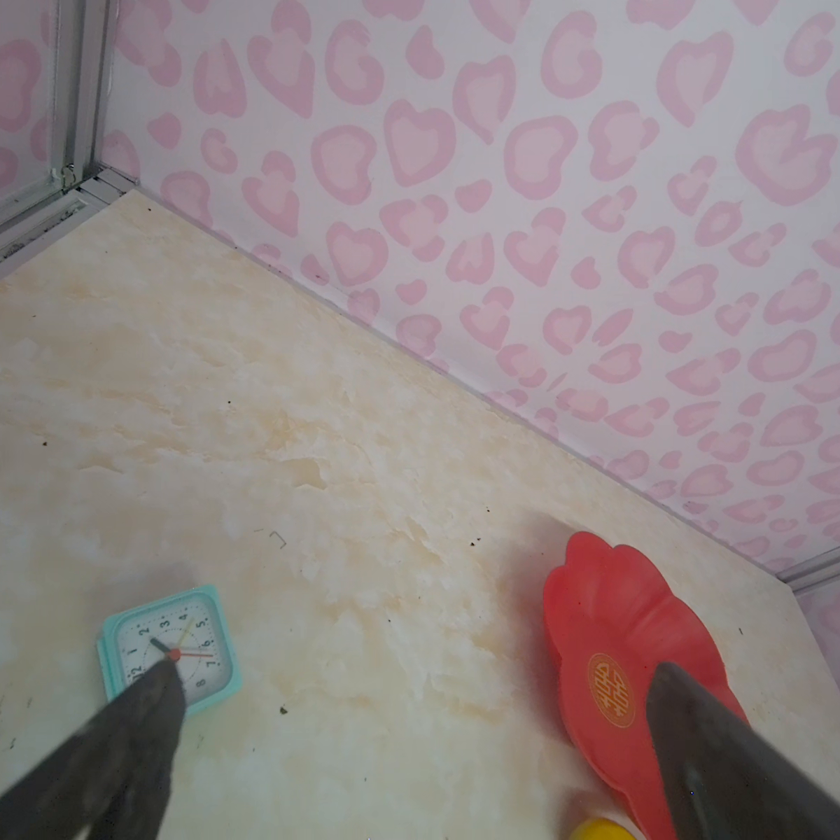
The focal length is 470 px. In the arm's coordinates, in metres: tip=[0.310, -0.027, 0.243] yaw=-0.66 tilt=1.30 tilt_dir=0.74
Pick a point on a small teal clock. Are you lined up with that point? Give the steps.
Small teal clock: at (173, 628)
Where the gripper would land if lowered straight down: (160, 830)
Offset right in the picture ≈ -0.027 m, ignoring height (the point only appears right of the landing spot because of the viewpoint)
Offset up in the picture ≈ 0.079 m
Picture right, in the arm's axes = (cos(yaw), sin(yaw)) = (cos(-0.66), sin(-0.66)) = (0.790, -0.613)
Picture up, in the arm's axes = (-sin(yaw), cos(yaw)) = (0.613, 0.790)
Move = offset right × picture right + offset up × picture up = -0.027 × (0.790, -0.613) + 0.079 × (0.613, 0.790) = (0.027, 0.079) m
Target = tip + move = (0.310, -0.027) + (0.027, 0.079) = (0.337, 0.052) m
Distance to move = √(0.027² + 0.079²) = 0.083 m
Lined up (within 0.02 m)? 0.083 ≥ 0.02, so no
